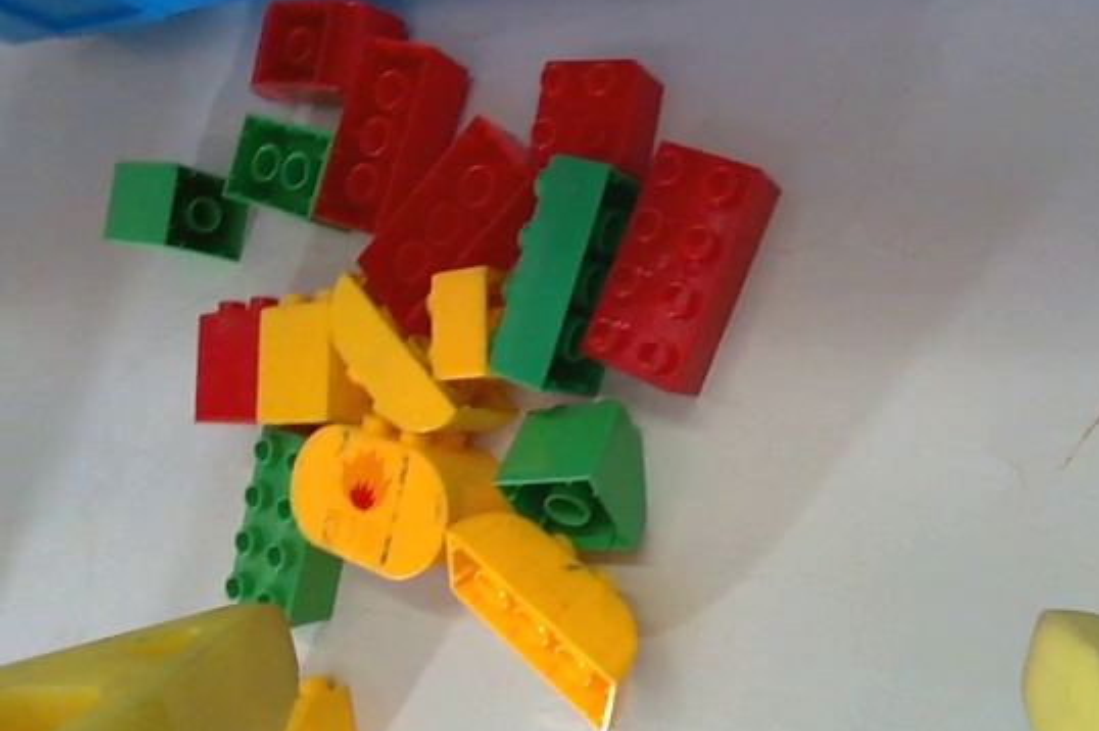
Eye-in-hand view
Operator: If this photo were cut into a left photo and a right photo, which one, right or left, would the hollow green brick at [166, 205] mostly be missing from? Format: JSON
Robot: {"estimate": "right"}
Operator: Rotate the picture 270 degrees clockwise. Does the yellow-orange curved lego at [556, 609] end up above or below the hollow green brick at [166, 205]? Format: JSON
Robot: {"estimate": "above"}
